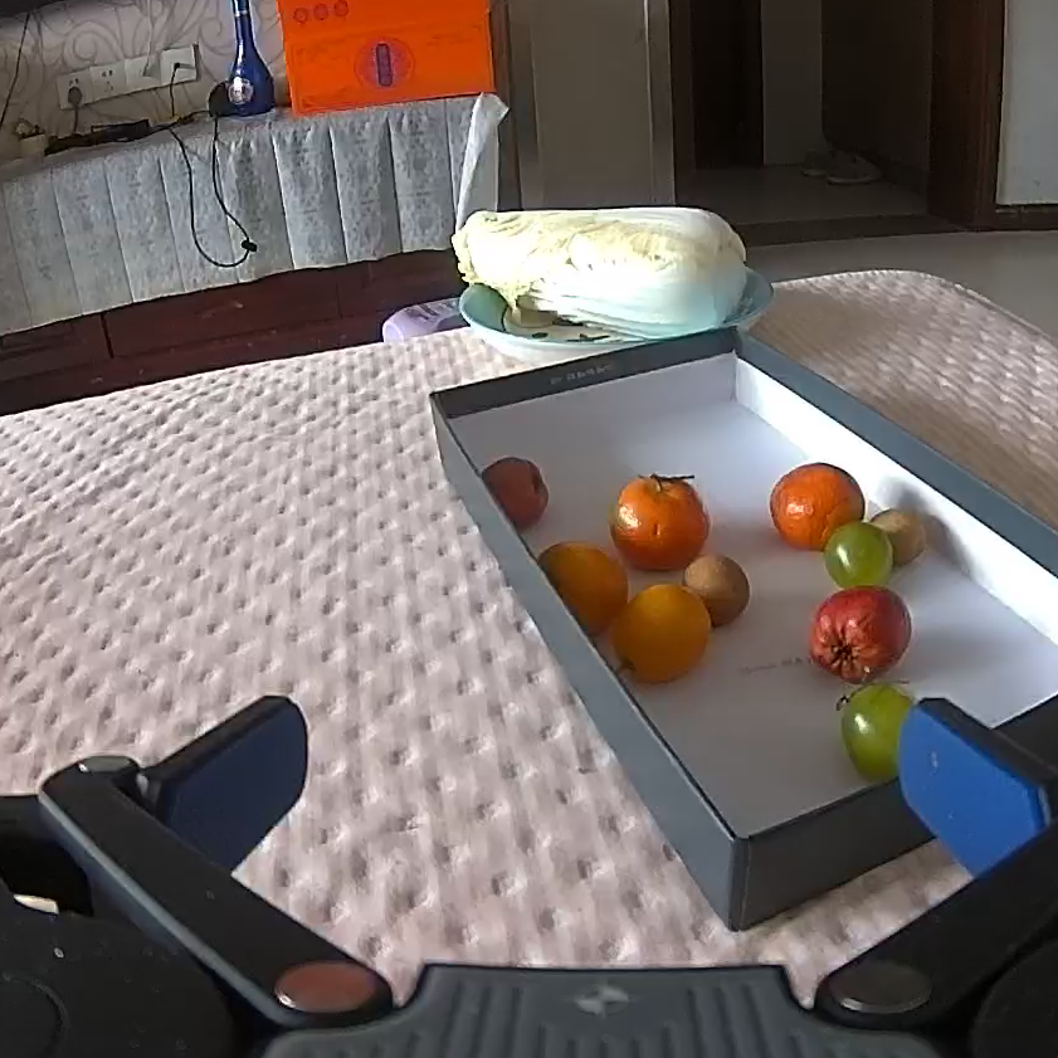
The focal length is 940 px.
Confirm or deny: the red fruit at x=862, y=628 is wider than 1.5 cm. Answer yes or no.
Yes
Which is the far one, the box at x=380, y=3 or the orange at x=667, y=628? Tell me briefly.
The box, by depth.
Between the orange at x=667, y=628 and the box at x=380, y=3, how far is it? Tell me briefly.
About 164.9 cm.
